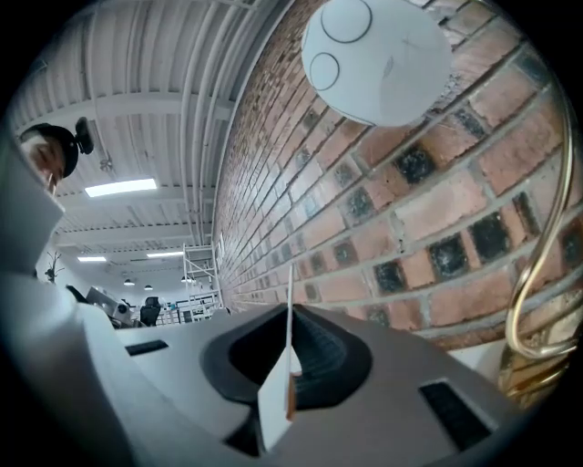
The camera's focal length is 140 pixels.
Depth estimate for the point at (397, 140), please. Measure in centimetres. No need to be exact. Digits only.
14
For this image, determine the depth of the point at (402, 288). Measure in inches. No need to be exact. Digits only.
6
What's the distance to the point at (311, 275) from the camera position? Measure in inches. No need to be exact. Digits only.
12
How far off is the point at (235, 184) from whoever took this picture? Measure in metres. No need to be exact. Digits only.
0.88
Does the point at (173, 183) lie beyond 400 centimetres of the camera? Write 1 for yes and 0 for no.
0
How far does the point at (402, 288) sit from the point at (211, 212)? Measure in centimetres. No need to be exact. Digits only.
369
